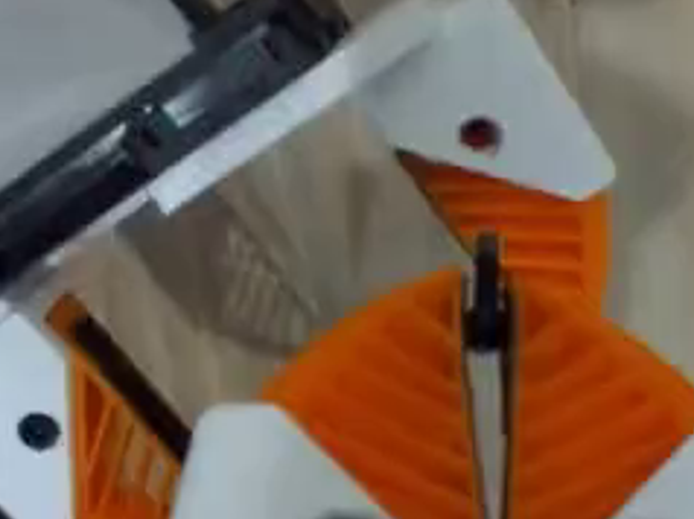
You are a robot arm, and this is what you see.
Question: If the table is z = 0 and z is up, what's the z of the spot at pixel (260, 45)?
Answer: approximately 7.7 inches

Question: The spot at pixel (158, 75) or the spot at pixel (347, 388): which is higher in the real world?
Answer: the spot at pixel (347, 388)

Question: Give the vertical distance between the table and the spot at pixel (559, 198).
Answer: approximately 6.8 inches

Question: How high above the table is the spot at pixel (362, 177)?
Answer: approximately 0.0 inches

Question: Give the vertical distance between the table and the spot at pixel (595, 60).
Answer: approximately 0.0 inches

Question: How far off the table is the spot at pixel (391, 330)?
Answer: approximately 10.9 inches

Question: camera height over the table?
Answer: approximately 16.3 inches

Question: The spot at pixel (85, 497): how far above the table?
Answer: approximately 7.0 inches

